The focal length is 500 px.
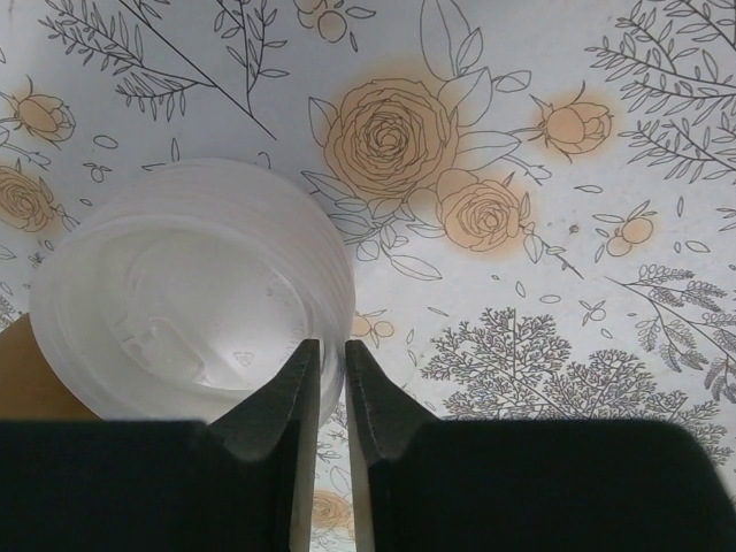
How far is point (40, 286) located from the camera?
0.431ft

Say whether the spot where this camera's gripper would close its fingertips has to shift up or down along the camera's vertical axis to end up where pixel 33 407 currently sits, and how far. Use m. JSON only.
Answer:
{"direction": "down", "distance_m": 0.022}

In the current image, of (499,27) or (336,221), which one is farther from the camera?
(336,221)

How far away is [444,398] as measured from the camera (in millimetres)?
223

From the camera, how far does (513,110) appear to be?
15.1cm

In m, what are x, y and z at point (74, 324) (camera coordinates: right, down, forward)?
(-0.088, 0.015, 0.143)

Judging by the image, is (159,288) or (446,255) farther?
(446,255)

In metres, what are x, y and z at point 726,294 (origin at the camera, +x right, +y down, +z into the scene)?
(0.129, 0.007, 0.183)

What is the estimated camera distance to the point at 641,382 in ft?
0.688

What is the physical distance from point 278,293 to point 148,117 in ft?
0.251

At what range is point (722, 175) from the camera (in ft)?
0.520

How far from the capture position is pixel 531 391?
0.217 m

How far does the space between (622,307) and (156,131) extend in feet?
0.584

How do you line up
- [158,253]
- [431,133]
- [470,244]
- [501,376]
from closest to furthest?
[158,253] → [431,133] → [470,244] → [501,376]

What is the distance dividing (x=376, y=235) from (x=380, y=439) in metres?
0.112

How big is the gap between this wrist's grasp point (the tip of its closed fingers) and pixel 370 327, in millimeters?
55

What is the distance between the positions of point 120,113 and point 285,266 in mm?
89

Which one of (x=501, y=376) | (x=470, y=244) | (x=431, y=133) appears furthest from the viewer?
(x=501, y=376)

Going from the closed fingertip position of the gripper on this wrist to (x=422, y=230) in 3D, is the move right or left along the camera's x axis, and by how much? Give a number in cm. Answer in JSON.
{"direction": "right", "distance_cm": 2.9}

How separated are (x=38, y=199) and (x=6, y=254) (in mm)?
35

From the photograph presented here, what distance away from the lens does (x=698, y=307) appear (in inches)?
7.37

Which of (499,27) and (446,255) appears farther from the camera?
(446,255)

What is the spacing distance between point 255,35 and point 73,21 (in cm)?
5.6

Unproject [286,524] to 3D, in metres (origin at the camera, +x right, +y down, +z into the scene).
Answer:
(-0.012, 0.035, 0.069)

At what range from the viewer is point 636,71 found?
0.470ft

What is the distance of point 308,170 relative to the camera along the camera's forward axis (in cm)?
16.6

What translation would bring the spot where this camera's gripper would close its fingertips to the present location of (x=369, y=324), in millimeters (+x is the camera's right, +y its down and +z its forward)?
(11, 0, 53)
